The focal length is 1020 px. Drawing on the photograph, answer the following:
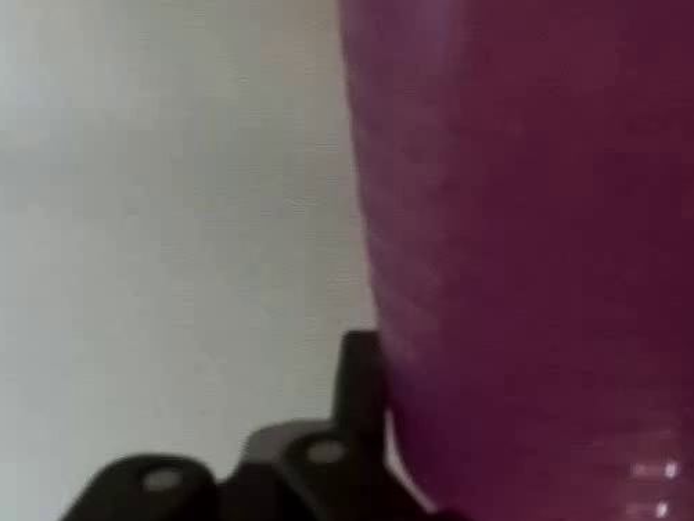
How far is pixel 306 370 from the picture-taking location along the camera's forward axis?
0.674 feet

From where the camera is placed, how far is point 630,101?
0.303ft

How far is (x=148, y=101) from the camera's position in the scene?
7.96 inches

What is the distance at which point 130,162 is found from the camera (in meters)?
0.20

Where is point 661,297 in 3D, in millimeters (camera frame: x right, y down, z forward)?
(32, 4, 103)

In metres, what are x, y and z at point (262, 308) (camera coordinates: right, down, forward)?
(-0.017, 0.010, 0.205)

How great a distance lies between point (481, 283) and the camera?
4.37 inches

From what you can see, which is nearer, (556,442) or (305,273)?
(556,442)

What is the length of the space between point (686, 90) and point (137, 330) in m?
0.14

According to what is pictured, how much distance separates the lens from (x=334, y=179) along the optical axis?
0.676ft

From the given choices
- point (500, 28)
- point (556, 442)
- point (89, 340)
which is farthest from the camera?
point (89, 340)

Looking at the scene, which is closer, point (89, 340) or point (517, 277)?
point (517, 277)

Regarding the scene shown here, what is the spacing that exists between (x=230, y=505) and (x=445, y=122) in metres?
0.05

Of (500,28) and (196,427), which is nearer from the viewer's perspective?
(500,28)

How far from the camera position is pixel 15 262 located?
20.1 centimetres

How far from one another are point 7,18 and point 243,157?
0.05m

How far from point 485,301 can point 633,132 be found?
2.7cm

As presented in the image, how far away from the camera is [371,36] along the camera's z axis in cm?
10.8

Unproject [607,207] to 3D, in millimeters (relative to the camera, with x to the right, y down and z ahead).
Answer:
(26, -5, 99)

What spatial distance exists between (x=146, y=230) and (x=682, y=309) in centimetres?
12.5

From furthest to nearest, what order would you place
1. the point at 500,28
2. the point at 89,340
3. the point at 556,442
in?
1. the point at 89,340
2. the point at 556,442
3. the point at 500,28

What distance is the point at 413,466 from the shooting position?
13.6 centimetres
